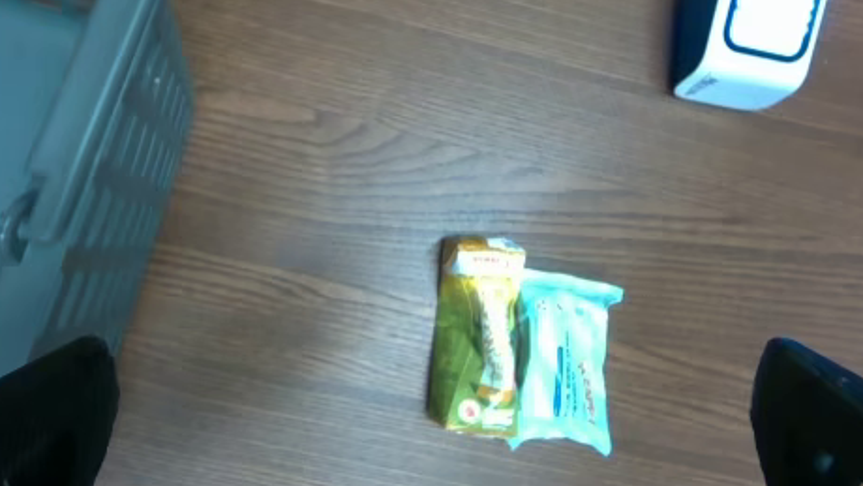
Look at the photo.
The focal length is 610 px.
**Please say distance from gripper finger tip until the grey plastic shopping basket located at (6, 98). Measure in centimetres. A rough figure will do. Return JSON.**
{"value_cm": 44}

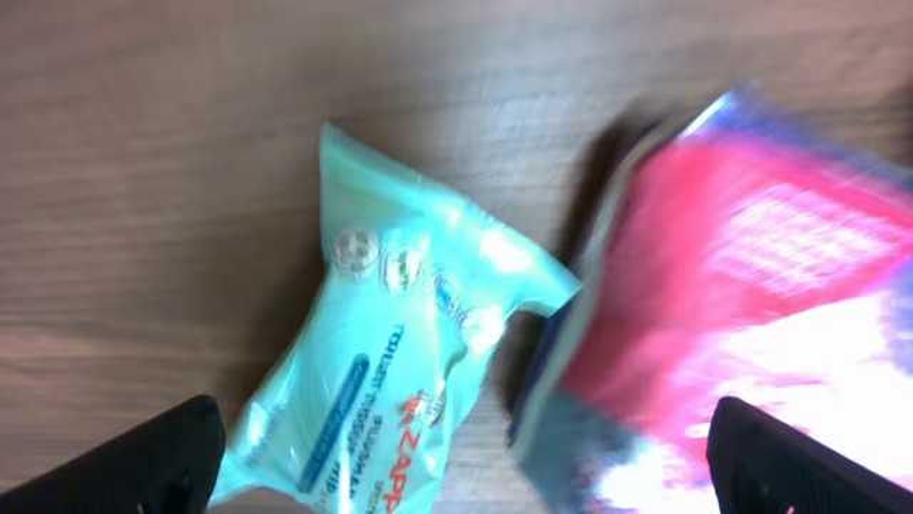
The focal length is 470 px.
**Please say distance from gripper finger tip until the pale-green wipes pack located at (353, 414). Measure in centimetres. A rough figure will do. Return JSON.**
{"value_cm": 6}

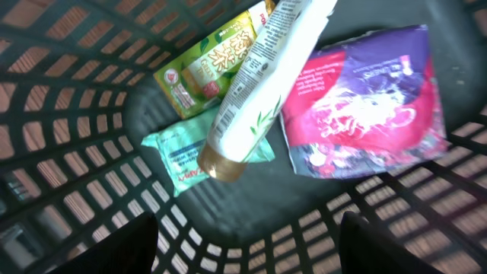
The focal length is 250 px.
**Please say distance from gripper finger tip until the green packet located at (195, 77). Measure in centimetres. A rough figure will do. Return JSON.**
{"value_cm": 18}

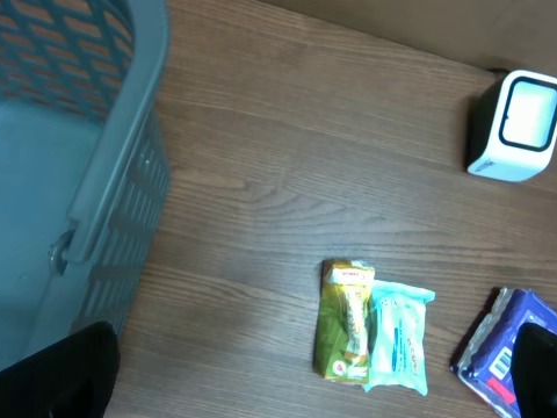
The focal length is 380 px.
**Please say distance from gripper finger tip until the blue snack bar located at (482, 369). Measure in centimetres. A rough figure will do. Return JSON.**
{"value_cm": 41}

